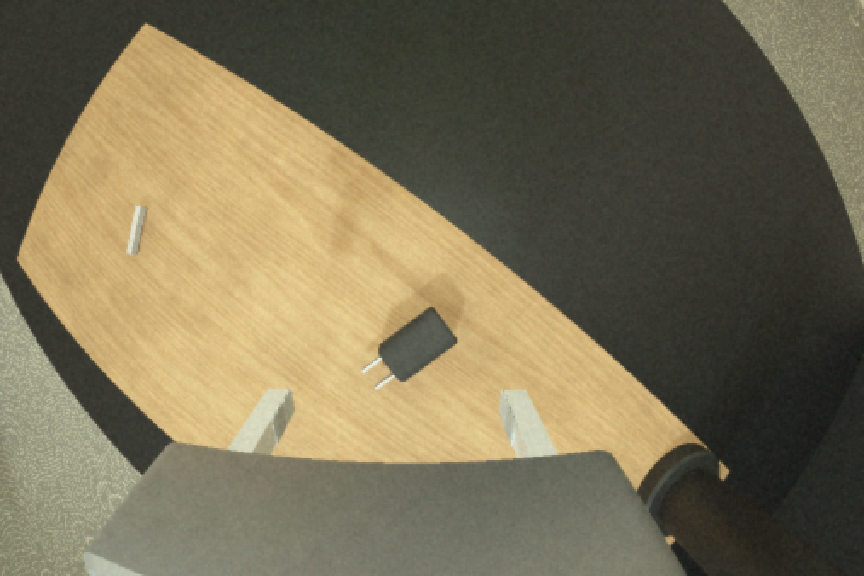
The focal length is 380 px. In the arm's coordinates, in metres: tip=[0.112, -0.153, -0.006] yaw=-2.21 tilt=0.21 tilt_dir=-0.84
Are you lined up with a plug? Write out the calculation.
Plug: at (414, 346)
Where the gripper would land: (396, 370)
Gap right in the picture ~ 0.010 m
Gap up in the picture ~ 0.014 m
Picture right, in the arm's axes = (cos(yaw), sin(yaw)) = (cos(-2.21), sin(-2.21)) = (-0.597, -0.803)
Picture up, in the arm's axes = (-sin(yaw), cos(yaw)) = (0.803, -0.597)
Move = gap right * picture right + gap up * picture up = 0.010 * (-0.597, -0.803) + 0.014 * (0.803, -0.597) = (0.005, -0.016) m
Goal = tip + move = (0.112, -0.153) + (0.005, -0.016) = (0.117, -0.169) m
Distance to move = sqrt(0.005**2 + (-0.016)**2) = 0.017 m
Lined up (within 0.02 m)? 0.017 < 0.02, so yes
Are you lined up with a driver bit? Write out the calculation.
Driver bit: at (137, 230)
Where the gripper would land: (396, 370)
Gap right in the picture ~ -0.182 m
Gap up in the picture ~ 0.086 m
Picture right, in the arm's axes = (cos(yaw), sin(yaw)) = (cos(-2.21), sin(-2.21)) = (-0.597, -0.803)
Picture up, in the arm's axes = (-sin(yaw), cos(yaw)) = (0.803, -0.597)
Move = gap right * picture right + gap up * picture up = -0.182 * (-0.597, -0.803) + 0.086 * (0.803, -0.597) = (0.178, 0.095) m
Goal = tip + move = (0.112, -0.153) + (0.178, 0.095) = (0.290, -0.058) m
Distance to move = sqrt(0.178**2 + 0.095**2) = 0.202 m
Lined up (within 0.02 m)? 0.202 >= 0.02, so no
